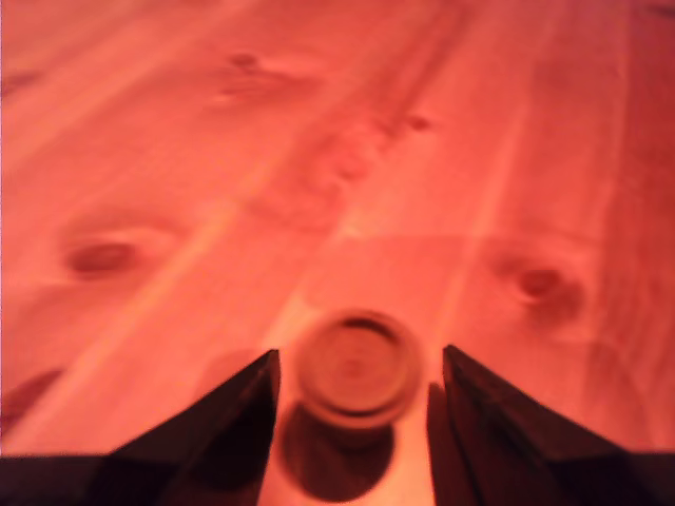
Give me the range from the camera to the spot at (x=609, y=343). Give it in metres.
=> 0.149 metres, roughly.
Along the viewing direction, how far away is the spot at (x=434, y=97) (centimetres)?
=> Its depth is about 24.3 centimetres.
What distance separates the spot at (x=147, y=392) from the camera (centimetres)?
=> Somewhere near 13.5 centimetres.
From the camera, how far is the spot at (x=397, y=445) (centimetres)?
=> Looks like 12.7 centimetres.
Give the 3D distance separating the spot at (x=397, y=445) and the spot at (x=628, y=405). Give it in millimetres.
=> Close to 67 millimetres.
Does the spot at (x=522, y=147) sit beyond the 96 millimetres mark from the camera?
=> Yes
